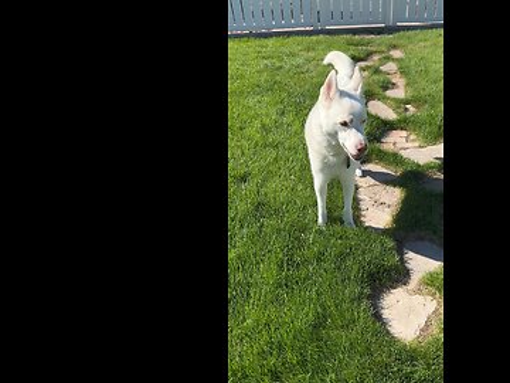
width across the white husky (m) = 0.28
